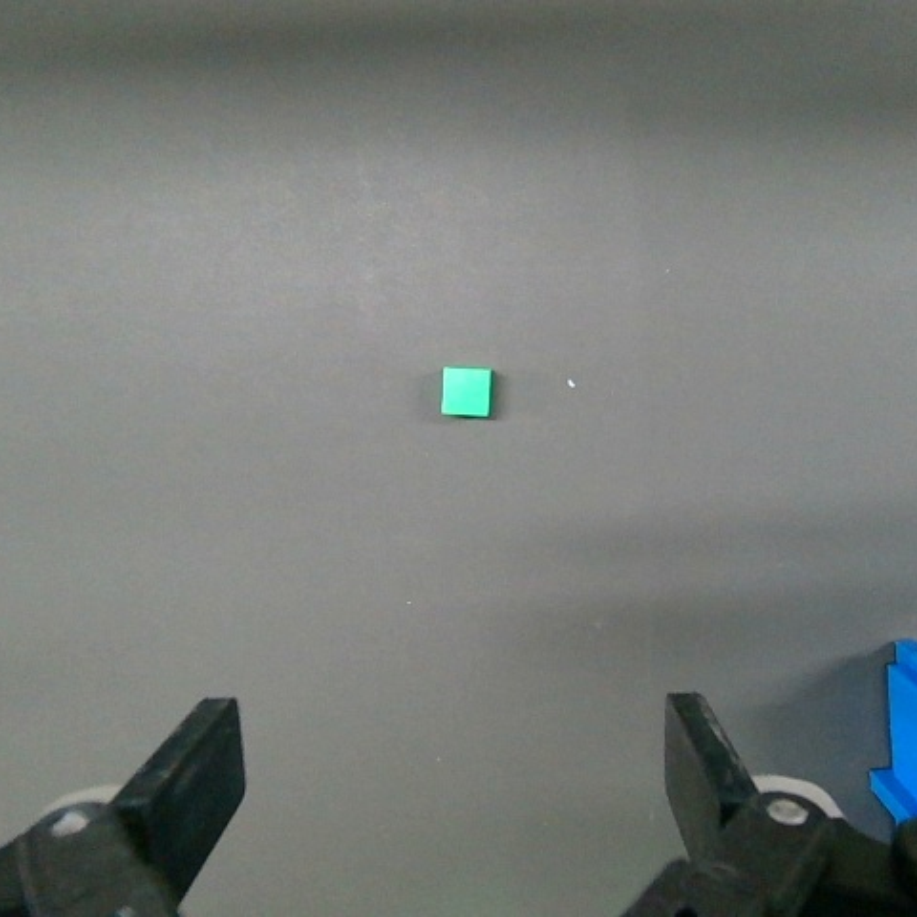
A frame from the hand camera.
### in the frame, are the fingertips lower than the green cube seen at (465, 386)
Yes.

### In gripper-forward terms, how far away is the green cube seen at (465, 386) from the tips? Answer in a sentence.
Only counting the approach direction, the green cube seen at (465, 386) is forward of the fingertip plane by 15.9 inches.

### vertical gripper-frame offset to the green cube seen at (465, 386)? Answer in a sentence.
The TCP, moving up or down in the tool frame to center on the green cube seen at (465, 386), needs to go 3.4 inches up.

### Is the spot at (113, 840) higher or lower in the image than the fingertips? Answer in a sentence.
The spot at (113, 840) is lower in the image.

